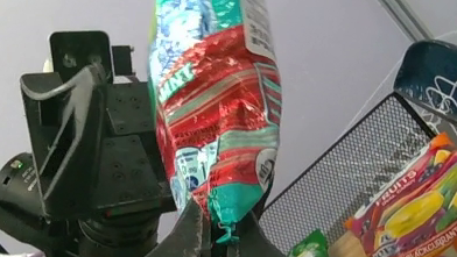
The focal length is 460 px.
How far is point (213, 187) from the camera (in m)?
0.11
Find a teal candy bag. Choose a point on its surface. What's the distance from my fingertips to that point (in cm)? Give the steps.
Where the fingertips would meet: at (224, 210), depth ~ 14.9 cm
Teal candy bag: at (213, 79), depth ~ 11.8 cm
Forward = object depth - fingertip depth = 11.8 - 14.9 = -3.1 cm
Right of the fingertips ~ -0.2 cm
Down from the fingertips ~ -3.8 cm
Distance = sqrt(forward**2 + right**2 + down**2) = sqrt((-3.1)**2 + (-0.2)**2 + (-3.8)**2) = 4.9 cm
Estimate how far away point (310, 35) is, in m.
0.87
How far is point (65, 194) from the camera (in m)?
0.21
